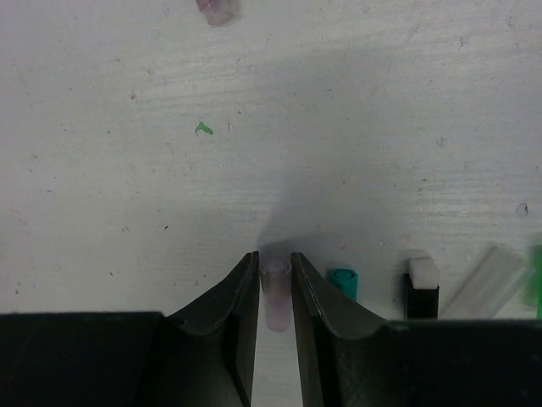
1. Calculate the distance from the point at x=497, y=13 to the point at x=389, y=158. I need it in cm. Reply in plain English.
The segment joining the point at x=497, y=13 and the point at x=389, y=158 has a length of 5.7 centimetres.
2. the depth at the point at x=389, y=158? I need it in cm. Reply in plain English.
Relative to the camera, the point at x=389, y=158 sits at a depth of 12.9 centimetres.
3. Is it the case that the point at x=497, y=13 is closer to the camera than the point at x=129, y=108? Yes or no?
yes
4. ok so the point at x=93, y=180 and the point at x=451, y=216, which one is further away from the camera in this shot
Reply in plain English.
Out of the point at x=93, y=180 and the point at x=451, y=216, the one further from the camera is the point at x=93, y=180.
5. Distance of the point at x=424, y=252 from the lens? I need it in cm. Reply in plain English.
The point at x=424, y=252 lies at roughly 13.9 centimetres from the camera.
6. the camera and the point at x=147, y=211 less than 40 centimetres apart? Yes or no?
yes
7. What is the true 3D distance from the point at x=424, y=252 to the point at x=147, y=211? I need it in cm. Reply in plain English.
In the real scene, the point at x=424, y=252 and the point at x=147, y=211 are separated by 12.7 centimetres, point to point.
